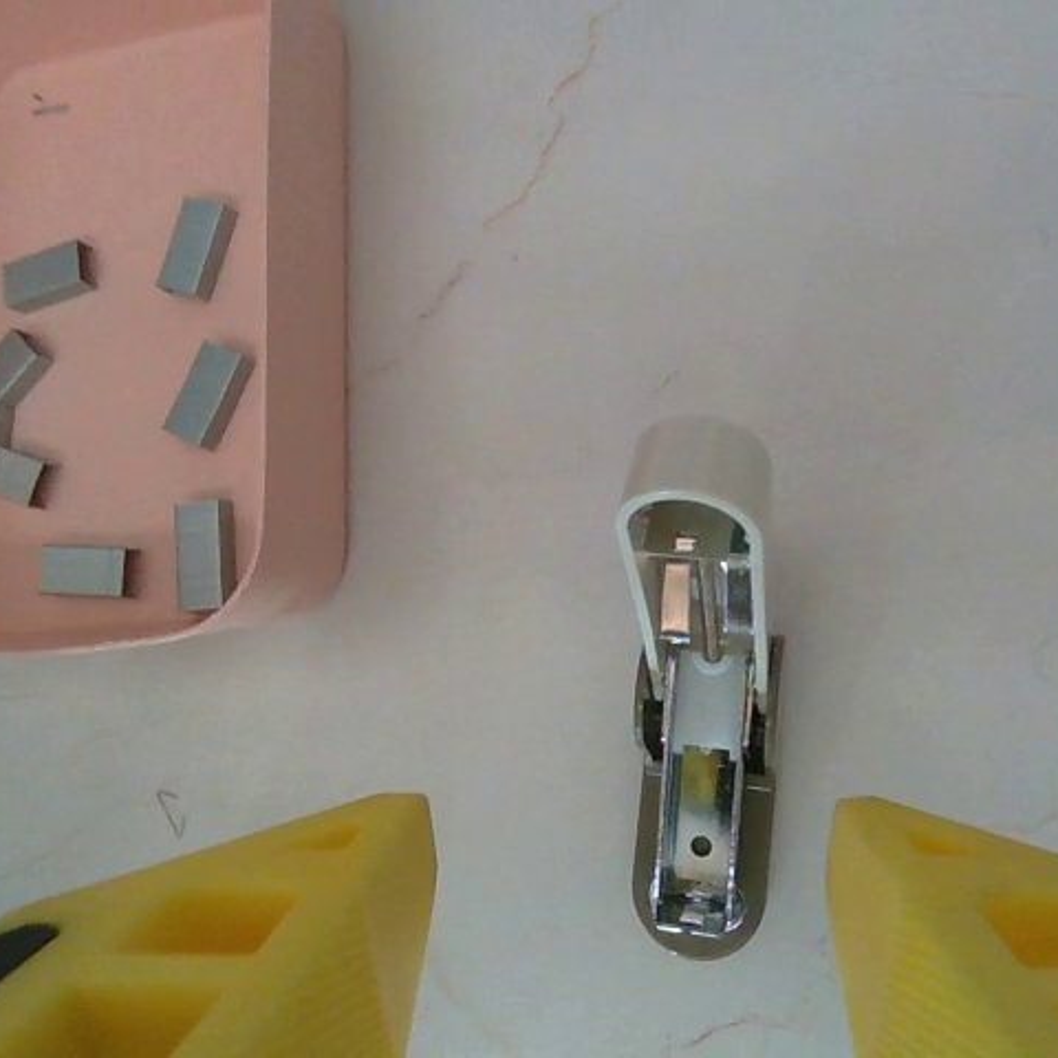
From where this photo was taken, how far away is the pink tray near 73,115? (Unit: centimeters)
The pink tray near 73,115 lies at roughly 24.6 cm from the camera.
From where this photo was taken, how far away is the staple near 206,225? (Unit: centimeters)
The staple near 206,225 lies at roughly 22.6 cm from the camera.
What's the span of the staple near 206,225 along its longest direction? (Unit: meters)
The span of the staple near 206,225 along its longest direction is 0.027 m.
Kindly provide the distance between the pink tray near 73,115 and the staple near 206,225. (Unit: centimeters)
Going straight from the pink tray near 73,115 to the staple near 206,225 covers 6.5 cm.
